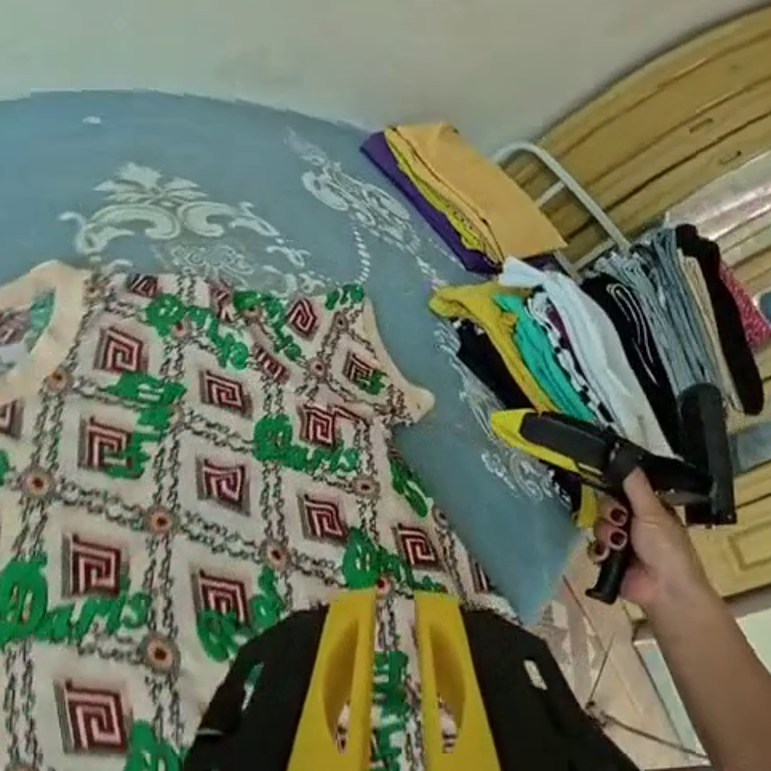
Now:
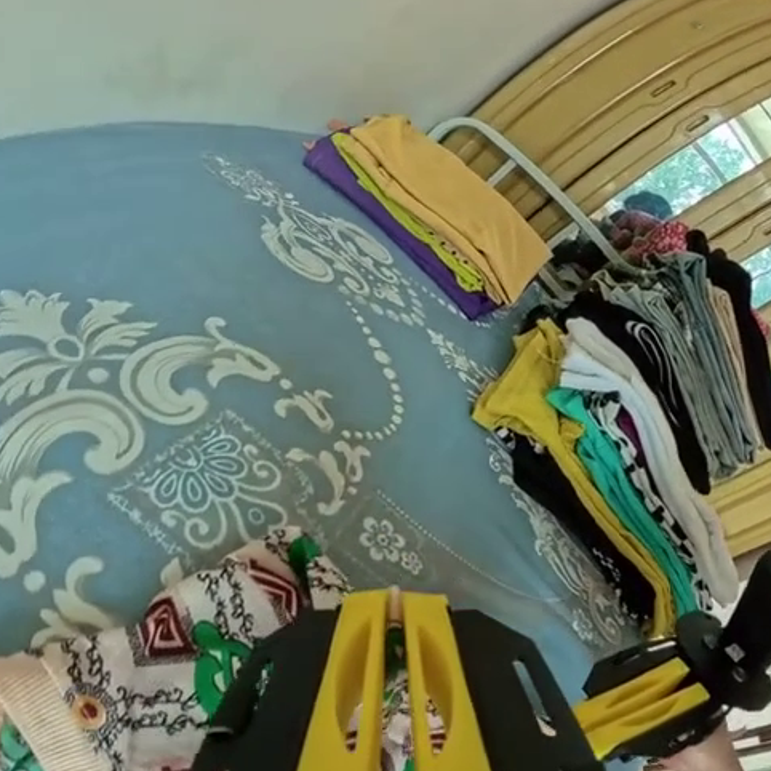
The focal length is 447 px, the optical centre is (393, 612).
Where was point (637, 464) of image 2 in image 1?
[562, 346]
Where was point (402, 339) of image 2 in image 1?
[390, 256]
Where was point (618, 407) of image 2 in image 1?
[544, 298]
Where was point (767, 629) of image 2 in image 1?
moved
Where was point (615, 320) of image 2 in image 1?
[598, 284]
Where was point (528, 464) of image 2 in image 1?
[469, 344]
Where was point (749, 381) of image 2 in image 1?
[723, 344]
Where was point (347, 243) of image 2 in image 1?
[372, 198]
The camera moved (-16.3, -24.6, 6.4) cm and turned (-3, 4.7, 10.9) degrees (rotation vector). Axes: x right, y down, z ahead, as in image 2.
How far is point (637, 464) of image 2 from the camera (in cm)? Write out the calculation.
Same point in image 1: (562, 346)
Lens distortion: too large to triangulate
Depth ≈ 44.7 cm
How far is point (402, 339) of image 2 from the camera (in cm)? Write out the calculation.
Same point in image 1: (390, 256)
Lens distortion: too large to triangulate
Depth ≈ 44.5 cm
